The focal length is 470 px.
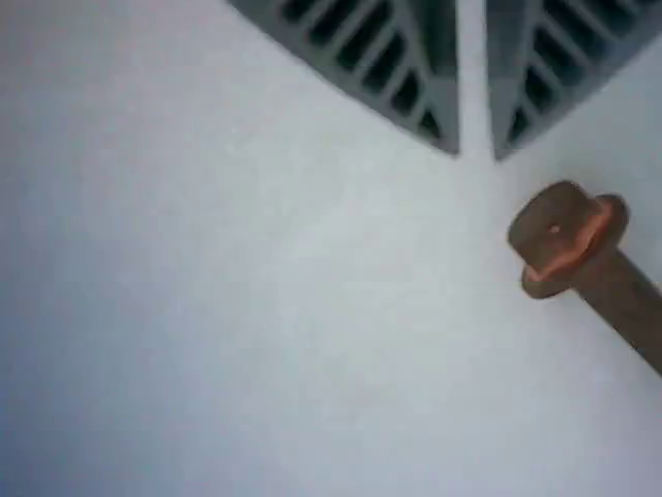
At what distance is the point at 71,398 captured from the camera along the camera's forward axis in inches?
5.97

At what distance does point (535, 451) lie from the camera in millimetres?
155

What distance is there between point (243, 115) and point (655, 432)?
7.28 inches

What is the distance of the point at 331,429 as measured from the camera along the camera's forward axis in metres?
0.153

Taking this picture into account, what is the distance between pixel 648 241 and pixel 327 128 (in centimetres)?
12.9

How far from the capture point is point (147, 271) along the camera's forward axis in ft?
0.540

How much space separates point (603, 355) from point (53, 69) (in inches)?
9.08

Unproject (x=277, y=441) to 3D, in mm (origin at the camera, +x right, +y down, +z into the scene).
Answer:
(-14, 64, 152)

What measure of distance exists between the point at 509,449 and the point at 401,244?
0.076 m

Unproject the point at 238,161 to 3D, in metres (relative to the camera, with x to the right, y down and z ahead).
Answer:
(-0.031, -0.031, 0.178)

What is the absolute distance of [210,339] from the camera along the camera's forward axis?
0.523ft

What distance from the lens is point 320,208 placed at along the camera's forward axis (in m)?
0.175

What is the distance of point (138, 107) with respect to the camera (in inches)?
7.18

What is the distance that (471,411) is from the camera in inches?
6.19

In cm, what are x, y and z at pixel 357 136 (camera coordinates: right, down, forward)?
(1.5, -4.2, 18.4)

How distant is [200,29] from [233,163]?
0.202 feet

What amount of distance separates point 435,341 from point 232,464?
0.078 m

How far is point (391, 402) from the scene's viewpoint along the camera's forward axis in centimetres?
15.7
